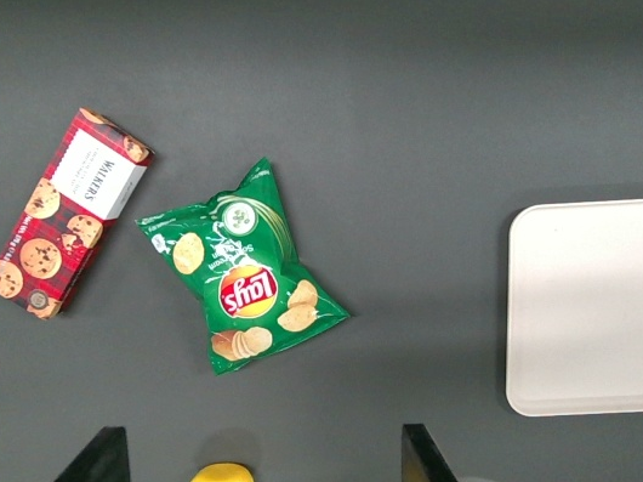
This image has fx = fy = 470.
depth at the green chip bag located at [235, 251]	499 mm
